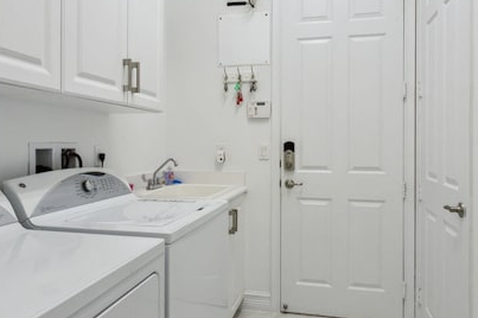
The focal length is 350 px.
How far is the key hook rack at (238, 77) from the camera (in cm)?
256.2
